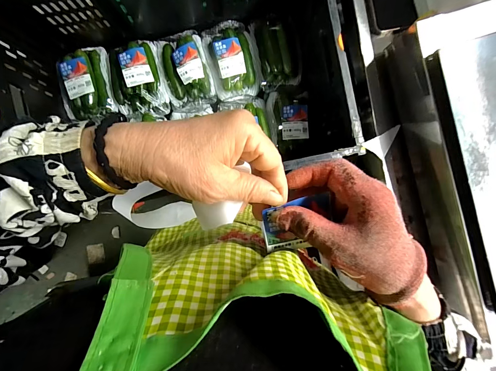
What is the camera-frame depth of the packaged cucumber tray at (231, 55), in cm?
62.7
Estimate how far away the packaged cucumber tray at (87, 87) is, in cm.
60.9
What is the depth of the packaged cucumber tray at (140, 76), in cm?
60.5
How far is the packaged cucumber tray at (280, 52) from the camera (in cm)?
63.2
